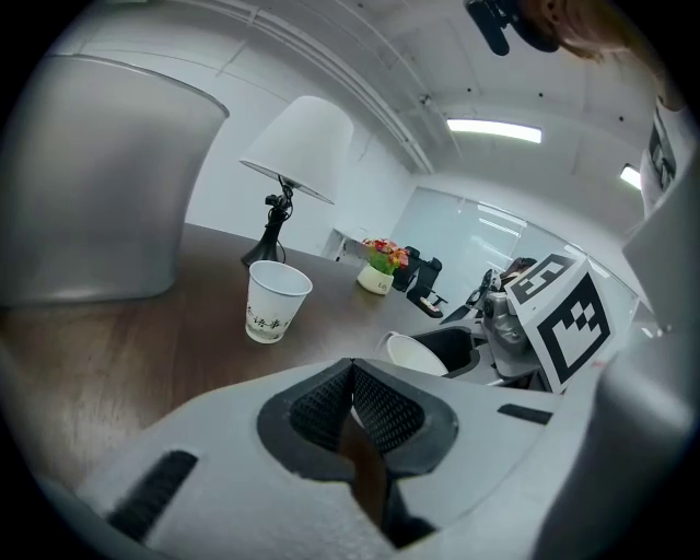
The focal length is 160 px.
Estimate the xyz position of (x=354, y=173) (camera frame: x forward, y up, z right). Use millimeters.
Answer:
(2490, 1809, 108)

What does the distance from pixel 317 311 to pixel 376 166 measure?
318.0 centimetres

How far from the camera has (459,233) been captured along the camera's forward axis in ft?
7.723

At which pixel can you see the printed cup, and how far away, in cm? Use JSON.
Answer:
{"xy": [275, 301], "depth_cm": 16.1}

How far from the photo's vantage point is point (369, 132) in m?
2.211

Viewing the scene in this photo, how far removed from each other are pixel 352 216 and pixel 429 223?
1.425 metres

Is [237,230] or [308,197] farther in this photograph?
[308,197]

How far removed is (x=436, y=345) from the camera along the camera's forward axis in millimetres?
175

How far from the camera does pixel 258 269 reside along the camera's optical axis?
18.3cm

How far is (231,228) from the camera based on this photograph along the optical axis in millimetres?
1961

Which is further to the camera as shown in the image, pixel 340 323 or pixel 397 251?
pixel 397 251

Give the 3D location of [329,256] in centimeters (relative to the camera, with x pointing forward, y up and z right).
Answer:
(311.1, 45.5, -36.0)

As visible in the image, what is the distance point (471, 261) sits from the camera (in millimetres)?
2189

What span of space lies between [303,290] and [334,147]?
257 millimetres

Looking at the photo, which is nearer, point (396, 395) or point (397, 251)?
point (396, 395)

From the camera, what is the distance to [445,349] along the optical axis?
0.168 metres

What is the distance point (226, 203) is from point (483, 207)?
149.56 inches

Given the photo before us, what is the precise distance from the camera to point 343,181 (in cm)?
247.0
